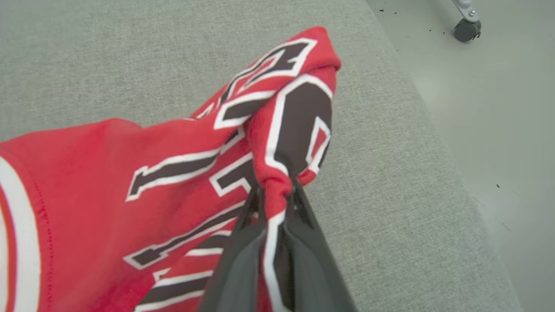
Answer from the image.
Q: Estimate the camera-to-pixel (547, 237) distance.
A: Approximately 52.5 centimetres
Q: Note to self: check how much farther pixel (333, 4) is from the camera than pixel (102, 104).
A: Approximately 8.5 centimetres
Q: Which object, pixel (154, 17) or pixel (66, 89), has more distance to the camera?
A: Pixel (154, 17)
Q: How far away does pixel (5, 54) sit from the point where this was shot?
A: Approximately 19.9 centimetres
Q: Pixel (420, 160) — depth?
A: Approximately 21.2 centimetres
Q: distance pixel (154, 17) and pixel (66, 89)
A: Approximately 9.2 centimetres
